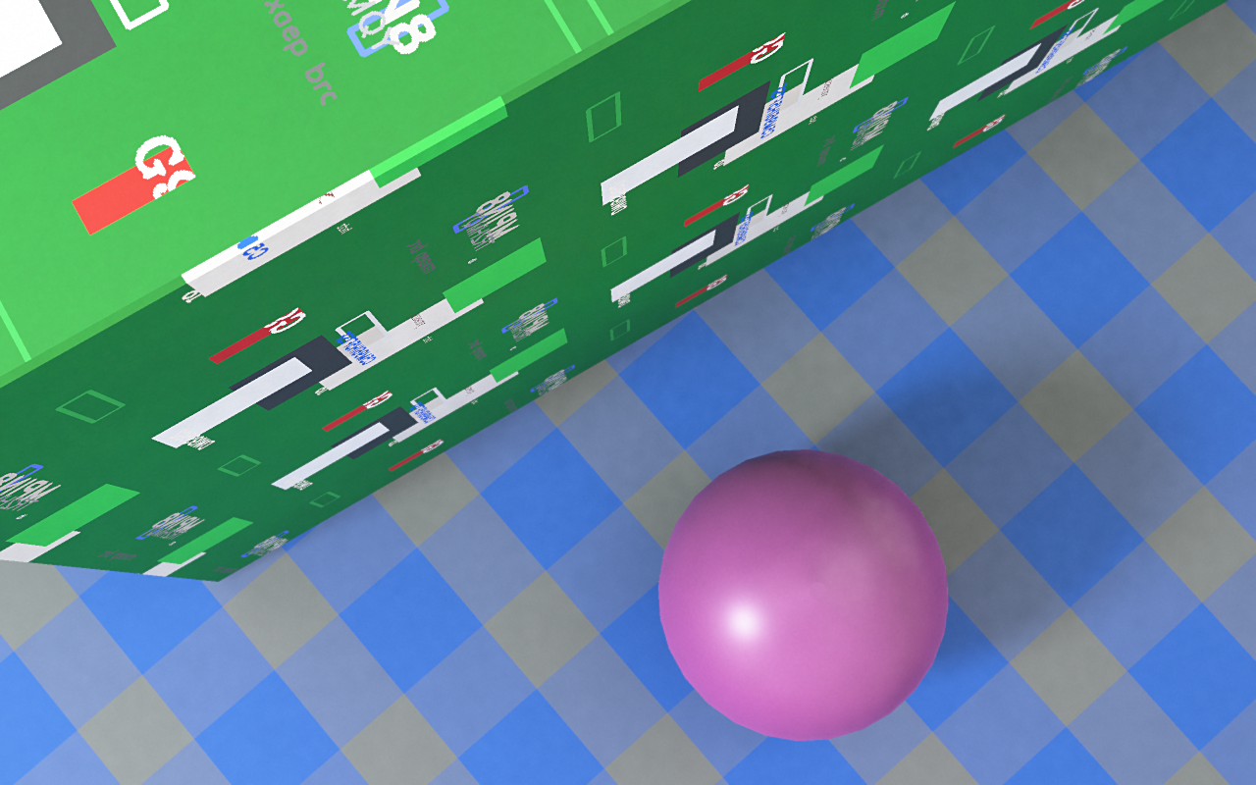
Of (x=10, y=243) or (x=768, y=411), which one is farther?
(x=768, y=411)

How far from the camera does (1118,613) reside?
341 mm

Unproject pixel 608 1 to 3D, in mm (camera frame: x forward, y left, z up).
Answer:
(168, 2, 41)

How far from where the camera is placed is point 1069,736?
0.337 m

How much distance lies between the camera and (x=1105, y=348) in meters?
0.349

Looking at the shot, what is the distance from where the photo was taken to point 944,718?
0.338 metres

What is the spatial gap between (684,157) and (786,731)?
12.4 centimetres

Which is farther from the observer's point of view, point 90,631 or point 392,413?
point 90,631

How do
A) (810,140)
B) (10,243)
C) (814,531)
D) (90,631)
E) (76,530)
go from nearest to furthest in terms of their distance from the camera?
(10,243) → (76,530) → (810,140) → (814,531) → (90,631)

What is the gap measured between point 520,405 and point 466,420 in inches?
0.85

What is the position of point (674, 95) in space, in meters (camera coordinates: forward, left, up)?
(0.197, -0.006, 0.037)

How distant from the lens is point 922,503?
1.131 ft

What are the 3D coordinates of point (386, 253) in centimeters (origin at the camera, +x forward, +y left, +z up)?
(19.2, 2.9, 1.7)

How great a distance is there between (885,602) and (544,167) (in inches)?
5.03

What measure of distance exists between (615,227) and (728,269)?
0.294 ft

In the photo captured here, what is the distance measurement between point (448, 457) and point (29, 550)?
4.96 inches

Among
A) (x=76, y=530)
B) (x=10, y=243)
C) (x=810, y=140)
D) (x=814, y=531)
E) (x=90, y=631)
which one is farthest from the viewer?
(x=90, y=631)

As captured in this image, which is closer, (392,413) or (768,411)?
(392,413)

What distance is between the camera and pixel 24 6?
168 millimetres

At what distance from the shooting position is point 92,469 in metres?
0.210

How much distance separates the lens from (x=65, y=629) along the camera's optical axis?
343 millimetres

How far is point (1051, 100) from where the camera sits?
35.5 cm

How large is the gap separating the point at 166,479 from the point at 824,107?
0.375ft
